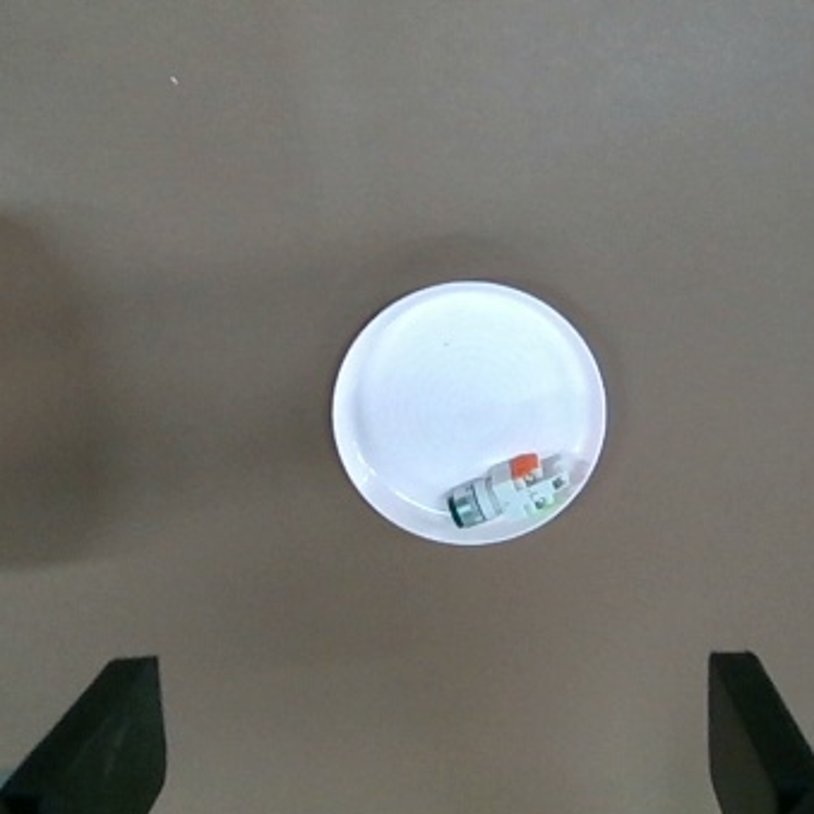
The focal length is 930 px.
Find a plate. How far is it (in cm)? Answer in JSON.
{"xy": [469, 378], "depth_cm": 63.8}
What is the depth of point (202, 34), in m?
0.595
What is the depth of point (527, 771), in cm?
70.2
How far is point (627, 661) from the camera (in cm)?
68.4
